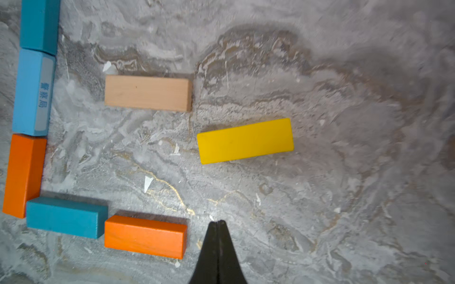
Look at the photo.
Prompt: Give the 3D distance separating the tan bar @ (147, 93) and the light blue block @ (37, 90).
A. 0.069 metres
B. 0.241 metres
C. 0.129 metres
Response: C

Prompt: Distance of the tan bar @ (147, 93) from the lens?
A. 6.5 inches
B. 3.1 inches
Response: A

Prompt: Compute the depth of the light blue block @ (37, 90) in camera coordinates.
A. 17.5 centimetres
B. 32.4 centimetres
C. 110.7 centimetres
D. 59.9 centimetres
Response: A

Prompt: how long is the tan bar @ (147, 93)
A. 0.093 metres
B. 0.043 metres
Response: A

